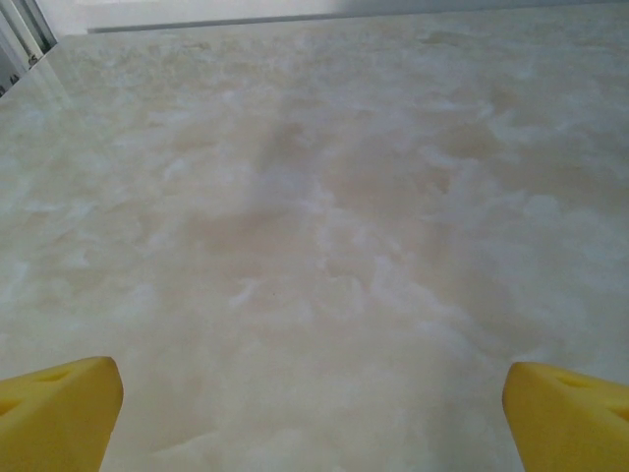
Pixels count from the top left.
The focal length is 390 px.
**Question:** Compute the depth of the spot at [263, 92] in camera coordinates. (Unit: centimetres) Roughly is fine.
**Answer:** 29 centimetres

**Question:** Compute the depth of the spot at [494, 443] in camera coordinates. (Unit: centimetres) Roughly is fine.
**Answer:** 13 centimetres

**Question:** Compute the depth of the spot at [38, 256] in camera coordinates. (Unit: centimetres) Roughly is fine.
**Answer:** 20 centimetres

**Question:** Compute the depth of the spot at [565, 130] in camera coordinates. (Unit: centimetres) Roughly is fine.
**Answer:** 23 centimetres

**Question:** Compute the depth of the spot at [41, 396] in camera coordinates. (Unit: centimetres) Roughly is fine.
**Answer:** 7 centimetres

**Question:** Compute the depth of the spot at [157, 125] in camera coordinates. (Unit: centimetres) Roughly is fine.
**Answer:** 27 centimetres

